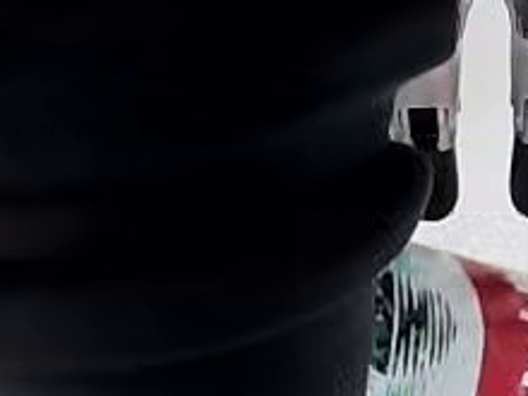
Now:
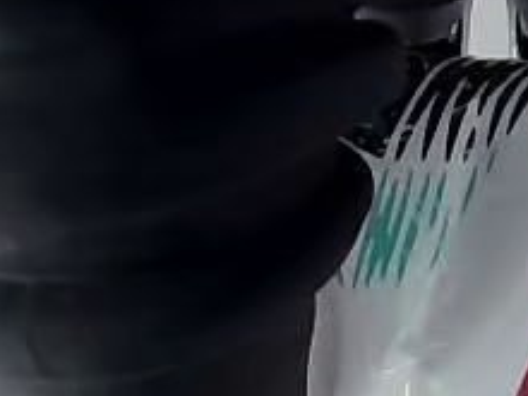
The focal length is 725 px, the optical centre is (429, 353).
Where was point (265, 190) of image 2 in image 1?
on the gripper
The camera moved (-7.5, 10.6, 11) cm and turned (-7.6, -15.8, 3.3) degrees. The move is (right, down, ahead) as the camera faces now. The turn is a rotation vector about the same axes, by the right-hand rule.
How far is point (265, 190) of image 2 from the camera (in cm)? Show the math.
Same point in image 1: it moves with the camera, so can't triangulate
Estimated depth ≈ 5.5 cm
